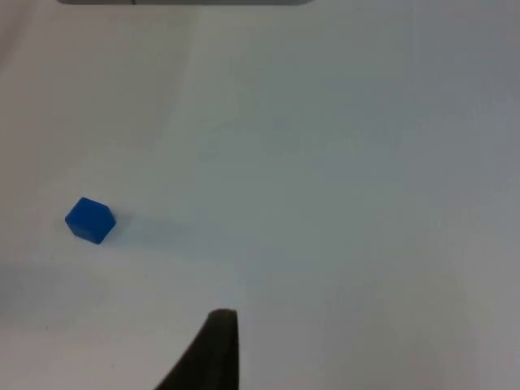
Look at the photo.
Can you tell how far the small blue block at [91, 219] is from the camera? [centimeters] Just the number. 45.6
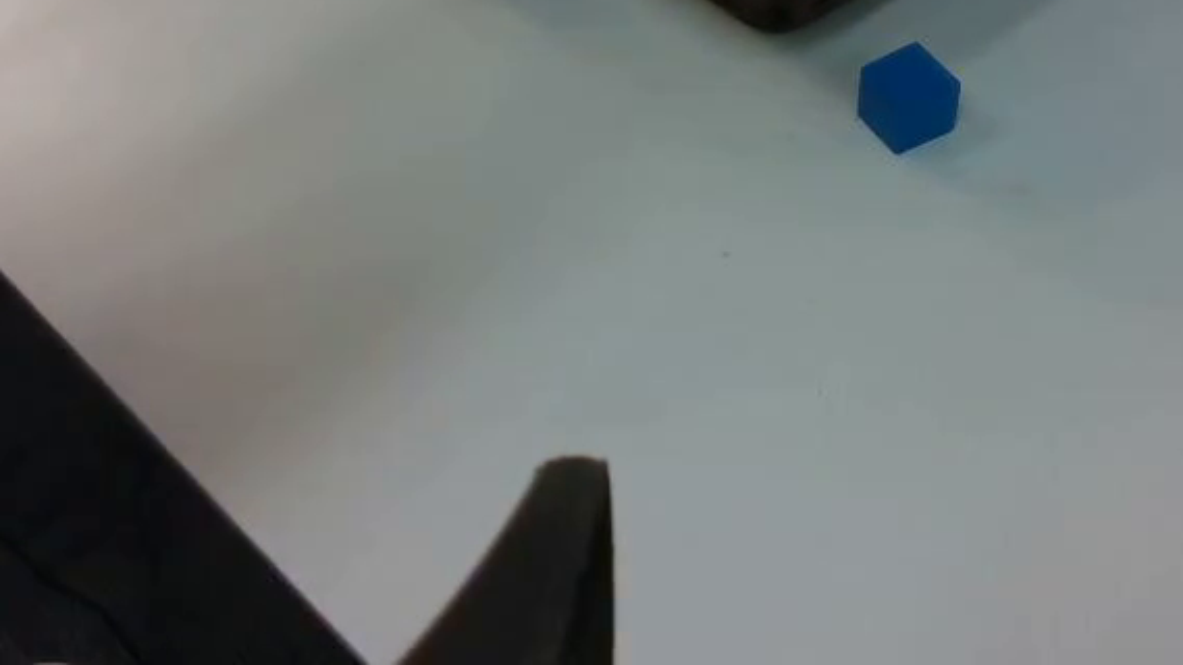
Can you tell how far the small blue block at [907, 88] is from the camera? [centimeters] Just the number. 50.9
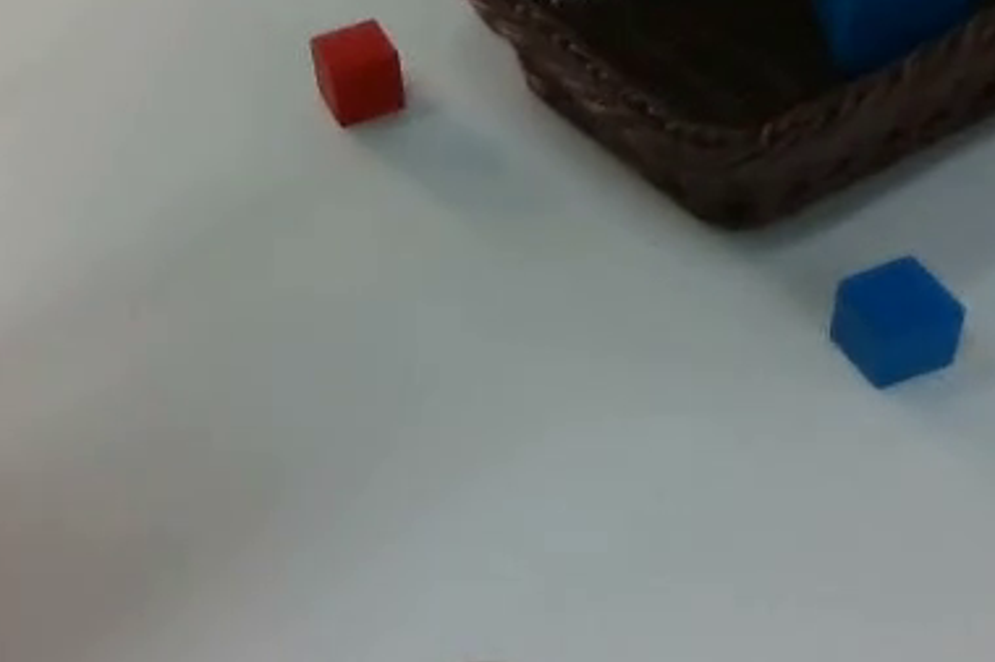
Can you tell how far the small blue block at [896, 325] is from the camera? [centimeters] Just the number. 51.7
